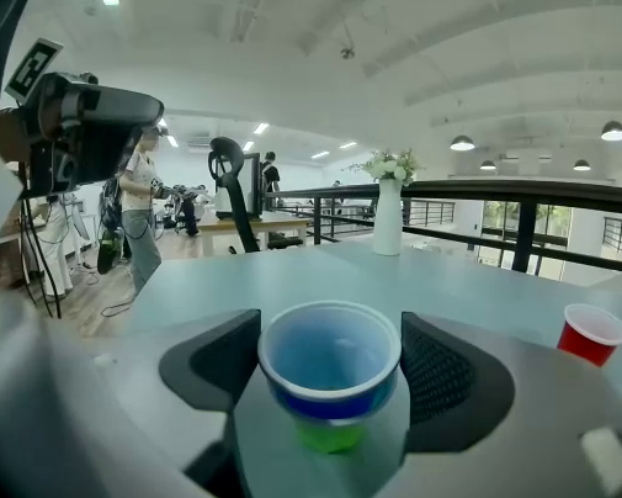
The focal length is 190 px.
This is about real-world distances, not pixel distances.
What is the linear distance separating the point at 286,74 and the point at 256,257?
134.57 inches

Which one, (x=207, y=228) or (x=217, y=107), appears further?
(x=217, y=107)

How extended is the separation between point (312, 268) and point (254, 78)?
10.888ft

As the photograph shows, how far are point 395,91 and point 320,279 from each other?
5022mm

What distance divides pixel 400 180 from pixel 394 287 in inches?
12.33

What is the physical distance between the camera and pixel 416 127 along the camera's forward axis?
4113 millimetres

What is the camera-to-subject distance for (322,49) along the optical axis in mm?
2198

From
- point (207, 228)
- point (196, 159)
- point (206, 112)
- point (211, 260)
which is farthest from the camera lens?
point (196, 159)

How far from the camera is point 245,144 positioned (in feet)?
18.899

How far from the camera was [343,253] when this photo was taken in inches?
23.88

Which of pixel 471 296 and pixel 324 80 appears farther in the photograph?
pixel 324 80

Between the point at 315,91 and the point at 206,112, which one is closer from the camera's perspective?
the point at 206,112

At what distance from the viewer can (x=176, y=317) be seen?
27.0 cm

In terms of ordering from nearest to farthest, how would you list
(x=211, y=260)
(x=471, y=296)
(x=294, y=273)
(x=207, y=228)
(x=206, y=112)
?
(x=471, y=296) → (x=294, y=273) → (x=211, y=260) → (x=207, y=228) → (x=206, y=112)

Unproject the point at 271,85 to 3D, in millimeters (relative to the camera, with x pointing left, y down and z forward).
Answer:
(723, -2626, 2362)

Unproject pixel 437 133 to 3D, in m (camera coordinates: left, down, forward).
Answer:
(-4.068, -3.660, 4.480)

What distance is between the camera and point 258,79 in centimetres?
221.8

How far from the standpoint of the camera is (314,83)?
260.8 centimetres

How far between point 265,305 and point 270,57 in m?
3.623

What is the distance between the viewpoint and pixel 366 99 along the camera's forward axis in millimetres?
3159

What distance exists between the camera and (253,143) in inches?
227.52

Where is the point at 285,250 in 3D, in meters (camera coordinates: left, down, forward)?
(0.089, 0.007, 0.642)

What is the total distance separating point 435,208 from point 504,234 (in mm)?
2829
